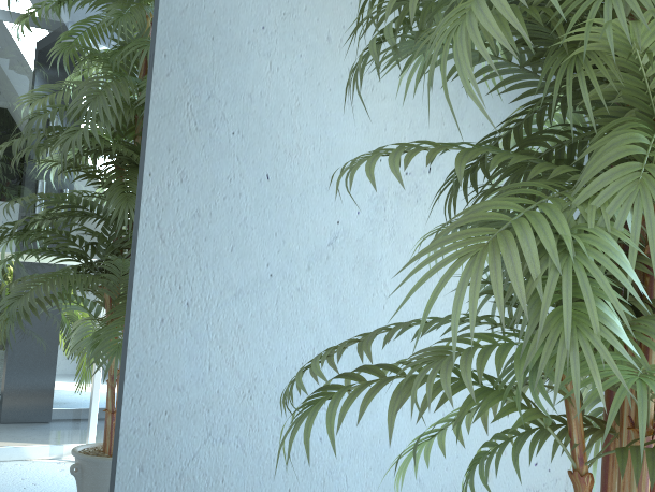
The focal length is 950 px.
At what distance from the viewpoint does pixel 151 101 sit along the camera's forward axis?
2.05 metres

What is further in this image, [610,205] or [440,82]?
[440,82]

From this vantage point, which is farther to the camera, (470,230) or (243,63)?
(243,63)

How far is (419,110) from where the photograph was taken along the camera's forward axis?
7.88 feet

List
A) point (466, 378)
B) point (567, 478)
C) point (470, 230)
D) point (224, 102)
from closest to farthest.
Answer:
point (470, 230), point (466, 378), point (224, 102), point (567, 478)

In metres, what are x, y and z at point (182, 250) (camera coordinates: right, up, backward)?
(-0.31, -0.01, -2.09)

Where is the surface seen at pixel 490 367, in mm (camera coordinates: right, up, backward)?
(435, -326, -2528)

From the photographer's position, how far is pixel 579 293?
99 centimetres

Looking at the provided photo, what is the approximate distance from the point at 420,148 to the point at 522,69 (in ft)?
1.08

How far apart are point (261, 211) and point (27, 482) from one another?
74 cm

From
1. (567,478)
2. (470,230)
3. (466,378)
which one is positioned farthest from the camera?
(567,478)

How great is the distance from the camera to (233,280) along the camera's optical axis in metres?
2.15

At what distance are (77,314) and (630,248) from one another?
1.30m

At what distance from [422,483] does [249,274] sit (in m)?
0.72

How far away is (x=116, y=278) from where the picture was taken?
6.68 ft

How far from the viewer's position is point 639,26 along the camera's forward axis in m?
1.00

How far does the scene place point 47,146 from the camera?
196 centimetres

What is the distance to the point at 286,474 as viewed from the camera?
2224 mm

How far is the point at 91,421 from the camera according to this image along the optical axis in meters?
2.02

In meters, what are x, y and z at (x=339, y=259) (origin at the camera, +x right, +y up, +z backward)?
(0.03, -0.03, -2.29)

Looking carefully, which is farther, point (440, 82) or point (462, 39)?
point (440, 82)

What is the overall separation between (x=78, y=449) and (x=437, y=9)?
1.21 meters

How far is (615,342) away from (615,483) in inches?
20.0
